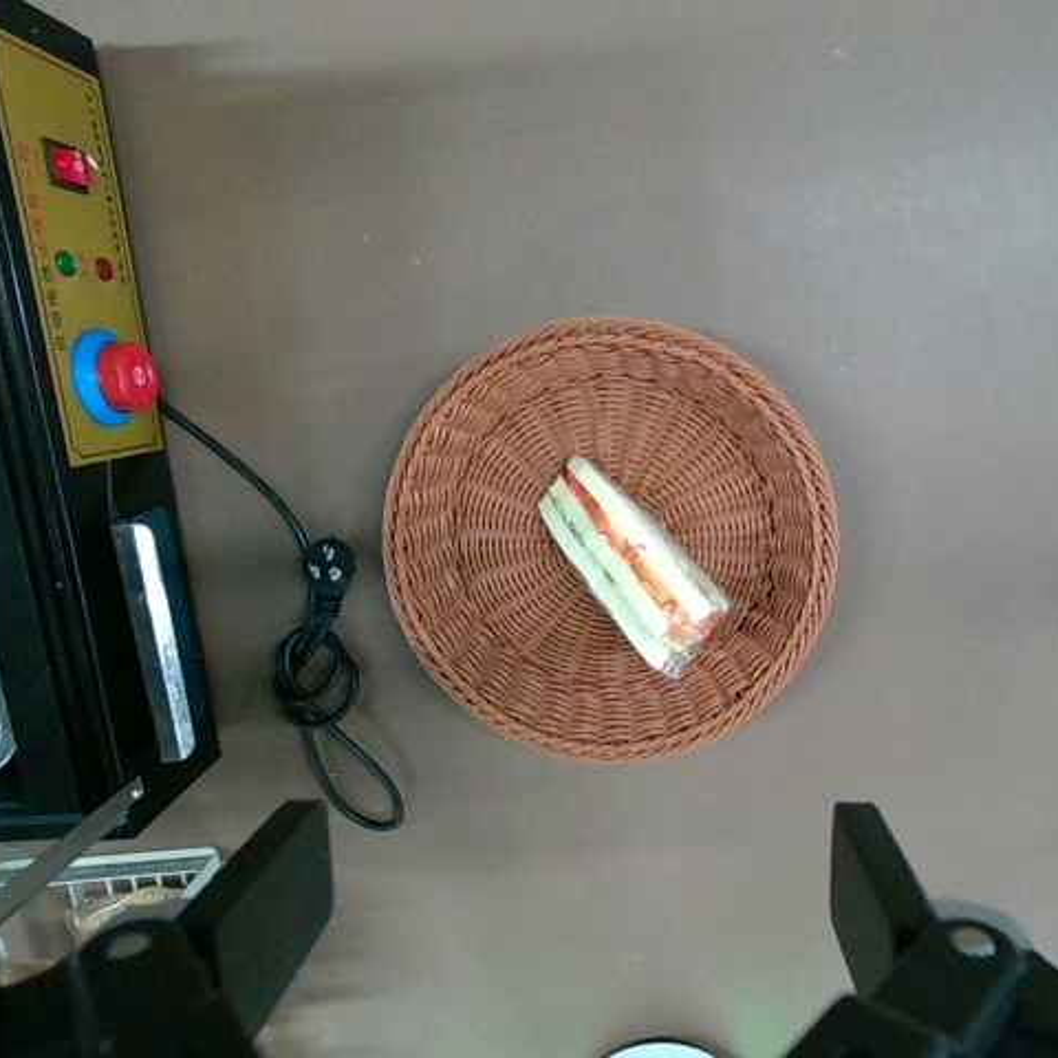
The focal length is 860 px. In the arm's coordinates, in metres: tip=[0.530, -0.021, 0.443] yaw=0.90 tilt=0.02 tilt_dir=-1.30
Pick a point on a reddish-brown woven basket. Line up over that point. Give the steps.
Reddish-brown woven basket: pixel (492, 598)
Where the gripper would land: (636, 515)
Gap right in the image ≈ -0.104 m
Gap up in the image ≈ -0.067 m
Image right, in the arm's axes = (cos(yaw), sin(yaw)) = (cos(0.90), sin(0.90)) = (0.622, 0.783)
Image up, in the arm's axes = (-sin(yaw), cos(yaw)) = (-0.783, 0.622)
Move = gap right × image right + gap up × image up = -0.104 × (0.622, 0.783) + (-0.067) × (-0.783, 0.622) = (-0.012, -0.123) m
Goal = tip + move = (0.530, -0.021) + (-0.012, -0.123) = (0.518, -0.144) m
Length of the move = √((-0.012)² + (-0.123)²) = 0.124 m
Lined up already (within 0.02 m)? 0.124 ≥ 0.02, so no
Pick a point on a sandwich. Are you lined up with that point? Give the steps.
Sandwich: pixel (631, 567)
Where the gripper would land: (636, 515)
Gap right in the image ≈ -0.002 m
Gap up in the image ≈ -0.027 m
Image right, in the arm's axes = (cos(yaw), sin(yaw)) = (cos(0.90), sin(0.90)) = (0.622, 0.783)
Image up, in the arm's axes = (-sin(yaw), cos(yaw)) = (-0.783, 0.622)
Move = gap right × image right + gap up × image up = -0.002 × (0.622, 0.783) + (-0.027) × (-0.783, 0.622) = (0.020, -0.018) m
Goal = tip + move = (0.530, -0.021) + (0.020, -0.018) = (0.550, -0.039) m
Length of the move = √(0.020² + (-0.018)²) = 0.027 m
Lined up (within 0.02 m)? 0.027 ≥ 0.02, so no
